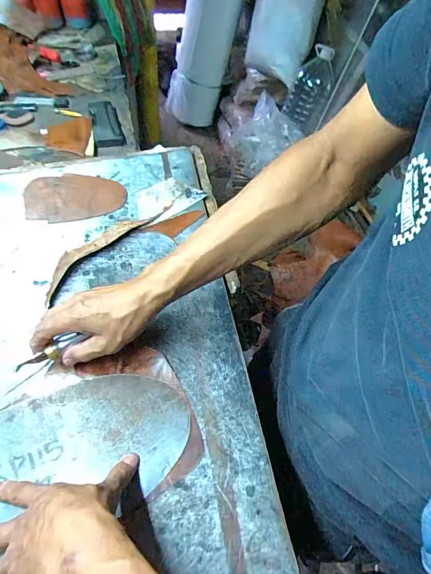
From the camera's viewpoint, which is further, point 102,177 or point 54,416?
point 102,177

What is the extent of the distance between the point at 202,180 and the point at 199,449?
1.385 feet

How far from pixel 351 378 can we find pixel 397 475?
6.9cm

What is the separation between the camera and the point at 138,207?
0.560 meters

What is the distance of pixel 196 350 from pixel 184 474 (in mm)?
136

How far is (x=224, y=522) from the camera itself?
342 mm

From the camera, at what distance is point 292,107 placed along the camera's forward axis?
1650mm

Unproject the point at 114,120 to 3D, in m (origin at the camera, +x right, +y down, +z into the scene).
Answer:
(-0.206, -0.341, 0.731)

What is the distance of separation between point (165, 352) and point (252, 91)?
1757 mm

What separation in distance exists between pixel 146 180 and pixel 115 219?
9.1 cm

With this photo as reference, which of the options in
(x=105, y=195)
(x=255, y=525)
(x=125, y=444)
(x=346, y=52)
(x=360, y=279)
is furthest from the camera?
(x=346, y=52)

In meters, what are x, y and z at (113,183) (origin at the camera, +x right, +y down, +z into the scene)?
(-0.168, -0.170, 0.590)

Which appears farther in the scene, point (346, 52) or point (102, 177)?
point (346, 52)

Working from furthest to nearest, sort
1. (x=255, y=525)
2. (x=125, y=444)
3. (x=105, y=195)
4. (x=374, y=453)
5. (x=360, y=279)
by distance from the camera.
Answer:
(x=105, y=195)
(x=125, y=444)
(x=255, y=525)
(x=360, y=279)
(x=374, y=453)

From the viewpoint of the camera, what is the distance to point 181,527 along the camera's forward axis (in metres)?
0.340

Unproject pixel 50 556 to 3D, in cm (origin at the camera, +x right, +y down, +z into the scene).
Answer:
(-10.3, 16.9, 22.4)

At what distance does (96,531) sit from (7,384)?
9.64 inches

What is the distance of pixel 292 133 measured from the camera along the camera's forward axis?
66.99 inches

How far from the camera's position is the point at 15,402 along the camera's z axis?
15.62 inches

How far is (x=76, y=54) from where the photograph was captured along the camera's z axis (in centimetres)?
92.9

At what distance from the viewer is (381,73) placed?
0.264m

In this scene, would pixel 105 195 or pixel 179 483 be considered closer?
pixel 179 483

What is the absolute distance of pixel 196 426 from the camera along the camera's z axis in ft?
1.282
